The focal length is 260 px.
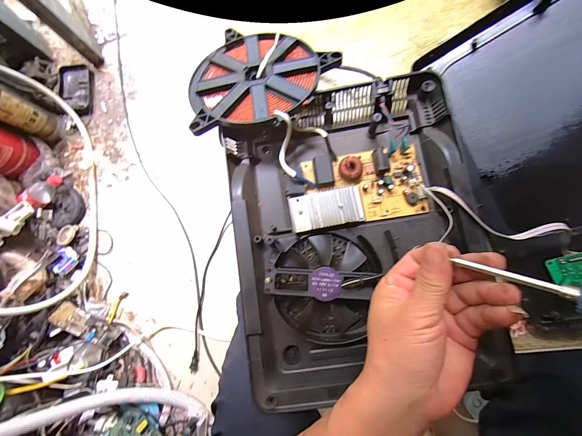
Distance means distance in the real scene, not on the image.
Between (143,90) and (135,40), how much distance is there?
18.5 centimetres

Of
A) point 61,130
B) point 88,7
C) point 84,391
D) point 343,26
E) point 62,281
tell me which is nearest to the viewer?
point 343,26

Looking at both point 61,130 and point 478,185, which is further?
point 61,130

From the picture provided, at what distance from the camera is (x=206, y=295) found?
31.94 inches

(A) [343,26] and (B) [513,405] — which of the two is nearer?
(B) [513,405]

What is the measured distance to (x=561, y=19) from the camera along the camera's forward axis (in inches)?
11.26

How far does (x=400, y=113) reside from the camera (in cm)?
35.0

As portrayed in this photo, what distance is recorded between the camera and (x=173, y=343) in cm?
80.2

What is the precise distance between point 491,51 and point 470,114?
0.074 metres

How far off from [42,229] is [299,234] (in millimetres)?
952

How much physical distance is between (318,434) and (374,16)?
0.520 metres

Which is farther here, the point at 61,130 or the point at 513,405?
the point at 61,130

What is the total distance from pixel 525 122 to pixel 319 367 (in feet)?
1.228

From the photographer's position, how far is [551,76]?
0.962ft

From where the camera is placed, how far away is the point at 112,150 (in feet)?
2.920

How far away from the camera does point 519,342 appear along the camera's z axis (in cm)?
30.9

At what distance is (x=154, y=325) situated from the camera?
811mm

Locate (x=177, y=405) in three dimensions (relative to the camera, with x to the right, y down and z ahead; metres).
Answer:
(-0.336, 0.556, 0.775)

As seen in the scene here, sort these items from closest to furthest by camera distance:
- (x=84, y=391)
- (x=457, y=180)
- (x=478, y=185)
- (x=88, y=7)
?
(x=457, y=180), (x=478, y=185), (x=84, y=391), (x=88, y=7)

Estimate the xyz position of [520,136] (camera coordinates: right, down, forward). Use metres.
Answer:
(0.272, -0.097, 0.310)

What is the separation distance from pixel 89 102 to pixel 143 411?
3.275 feet

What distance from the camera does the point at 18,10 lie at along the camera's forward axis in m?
0.936

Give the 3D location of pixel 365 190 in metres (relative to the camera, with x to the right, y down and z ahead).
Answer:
(0.094, -0.034, 0.331)
